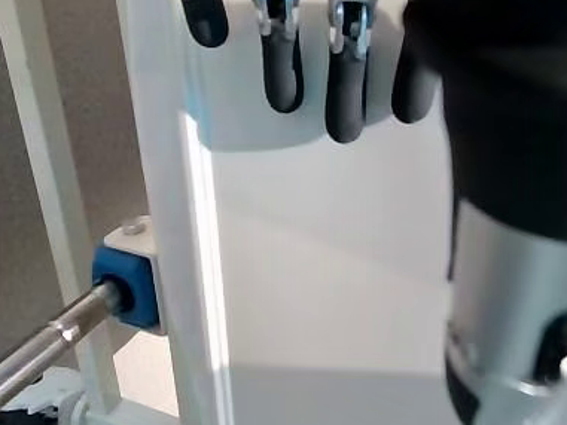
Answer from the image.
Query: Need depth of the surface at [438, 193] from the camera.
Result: About 0.152 m.
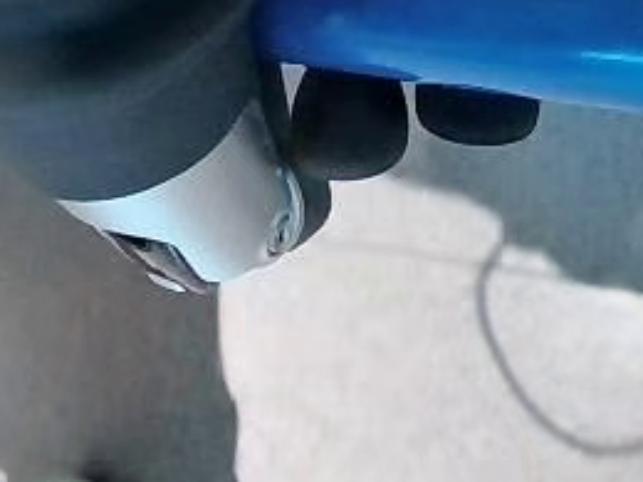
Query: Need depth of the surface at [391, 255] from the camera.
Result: About 0.437 m.
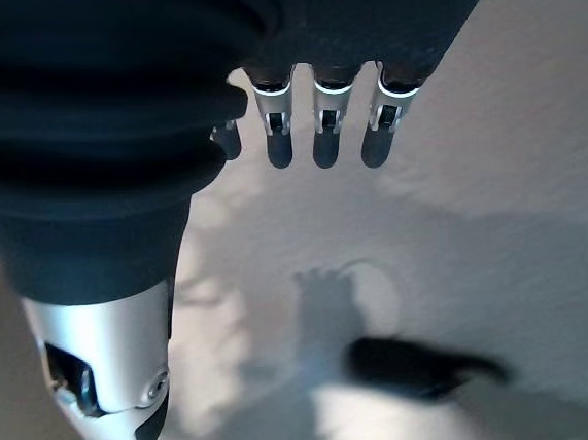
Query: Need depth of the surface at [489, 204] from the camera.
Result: About 0.445 m.
